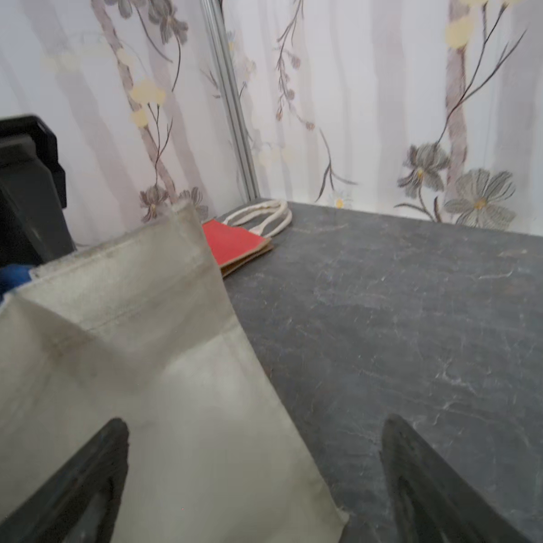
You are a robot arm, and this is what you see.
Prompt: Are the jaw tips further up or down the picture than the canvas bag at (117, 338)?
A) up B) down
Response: B

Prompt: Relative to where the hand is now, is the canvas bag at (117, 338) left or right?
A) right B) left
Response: B

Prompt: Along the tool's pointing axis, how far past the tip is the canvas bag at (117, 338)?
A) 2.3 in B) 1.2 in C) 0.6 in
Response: B

